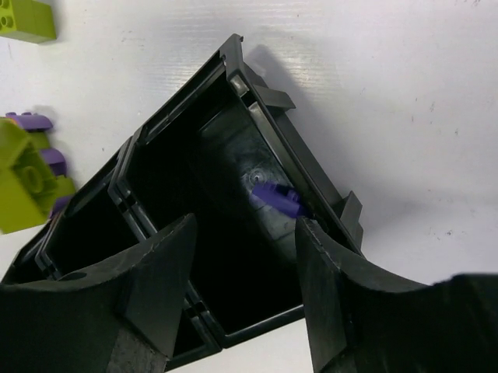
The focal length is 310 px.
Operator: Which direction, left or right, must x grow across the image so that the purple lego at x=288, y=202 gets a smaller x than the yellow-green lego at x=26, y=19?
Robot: left
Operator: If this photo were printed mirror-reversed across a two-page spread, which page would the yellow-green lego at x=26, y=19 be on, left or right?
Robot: right
